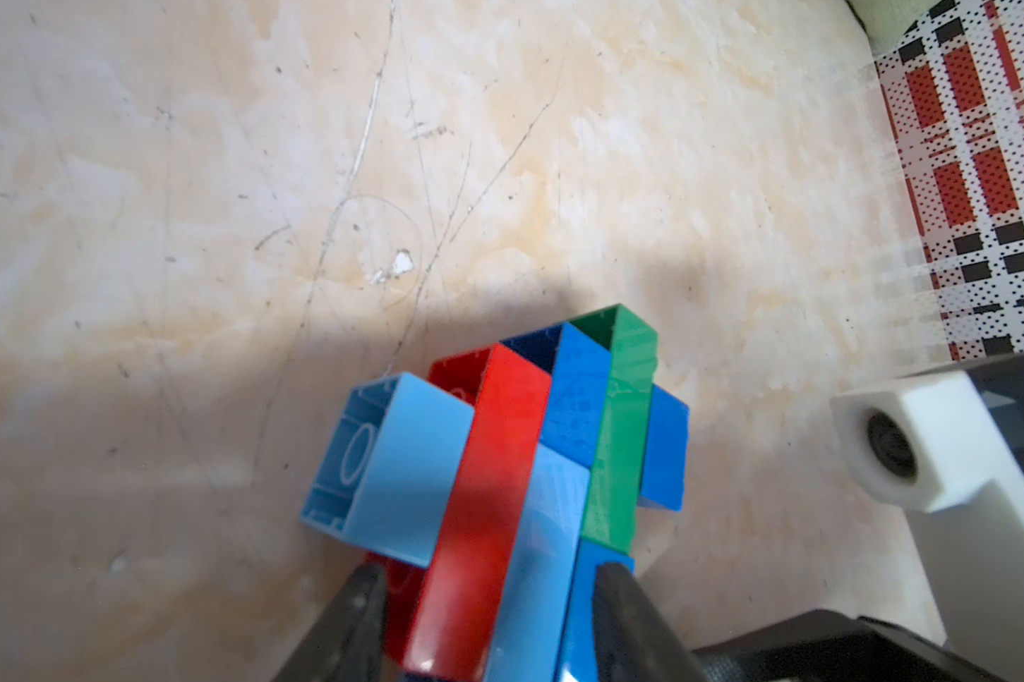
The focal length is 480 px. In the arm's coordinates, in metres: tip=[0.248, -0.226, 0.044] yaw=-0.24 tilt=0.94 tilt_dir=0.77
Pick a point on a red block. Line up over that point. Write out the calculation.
Red block: at (507, 430)
Where the gripper would land: (481, 587)
Offset right in the image ≈ 0.006 m
Offset up in the image ≈ 0.029 m
Image right, in the arm's axes = (cos(yaw), sin(yaw)) = (cos(-0.24), sin(-0.24)) = (0.971, -0.238)
Image up, in the arm's axes = (-sin(yaw), cos(yaw)) = (0.238, 0.971)
Move = offset right × image right + offset up × image up = 0.006 × (0.971, -0.238) + 0.029 × (0.238, 0.971) = (0.013, 0.027) m
New position = tip + move = (0.248, -0.226) + (0.013, 0.027) = (0.261, -0.199) m
Distance to move = √(0.013² + 0.027²) = 0.030 m
Lined up before the move (within 0.02 m)? 0.030 ≥ 0.02, so no
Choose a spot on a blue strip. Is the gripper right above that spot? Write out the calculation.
Blue strip: at (536, 597)
Where the gripper would land: (481, 587)
Offset right in the image ≈ 0.014 m
Offset up in the image ≈ -0.004 m
Image right, in the arm's axes = (cos(yaw), sin(yaw)) = (cos(-0.24), sin(-0.24)) = (0.971, -0.238)
Image up, in the arm's axes = (-sin(yaw), cos(yaw)) = (0.238, 0.971)
Move = offset right × image right + offset up × image up = 0.014 × (0.971, -0.238) + (-0.004) × (0.238, 0.971) = (0.013, -0.007) m
New position = tip + move = (0.248, -0.226) + (0.013, -0.007) = (0.261, -0.233) m
Distance to move = √(0.013² + (-0.007)²) = 0.015 m
Lined up (within 0.02 m)? 0.015 < 0.02, so yes
